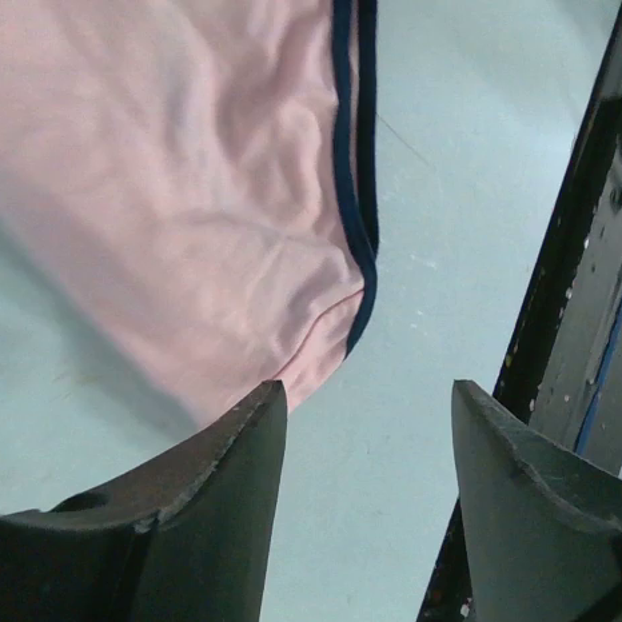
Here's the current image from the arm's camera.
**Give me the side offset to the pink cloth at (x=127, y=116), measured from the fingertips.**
6.9 cm to the left

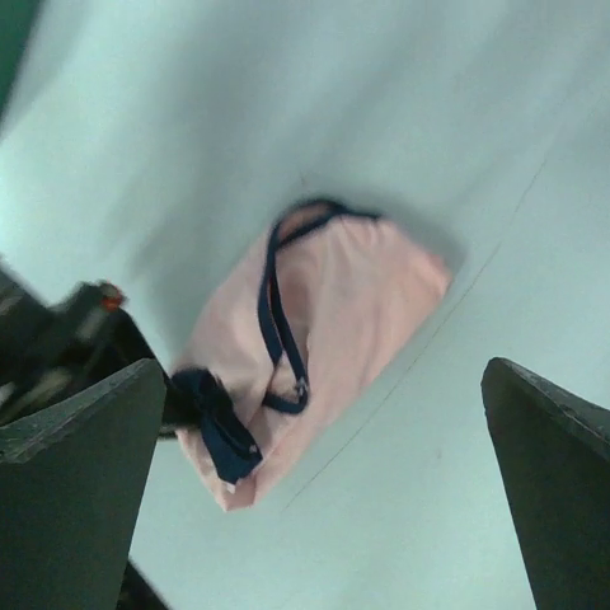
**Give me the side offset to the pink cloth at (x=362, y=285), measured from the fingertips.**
2.2 cm to the right

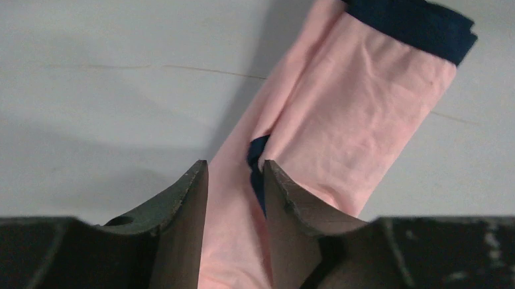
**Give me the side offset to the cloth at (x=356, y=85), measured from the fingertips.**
6.4 cm to the right

